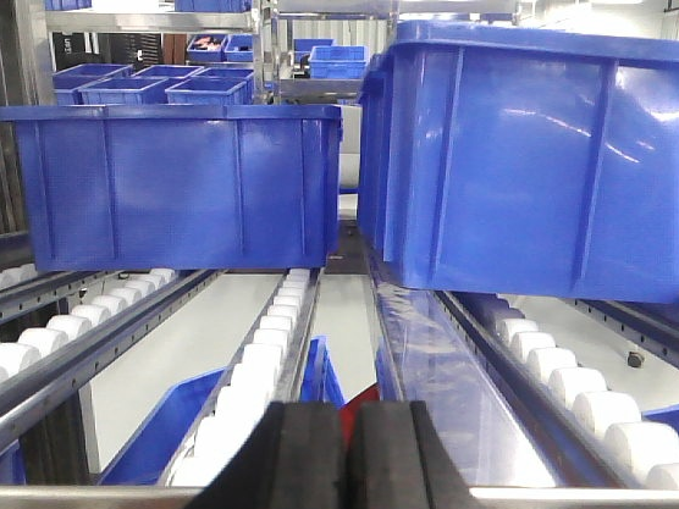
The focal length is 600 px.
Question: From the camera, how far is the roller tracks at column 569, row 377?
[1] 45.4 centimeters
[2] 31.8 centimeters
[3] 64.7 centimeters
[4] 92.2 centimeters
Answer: [2]

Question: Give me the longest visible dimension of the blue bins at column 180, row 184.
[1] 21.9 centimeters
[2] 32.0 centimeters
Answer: [2]

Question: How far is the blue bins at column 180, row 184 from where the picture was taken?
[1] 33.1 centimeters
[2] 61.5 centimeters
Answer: [2]

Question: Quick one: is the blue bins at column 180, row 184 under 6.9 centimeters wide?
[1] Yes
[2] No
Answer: [2]

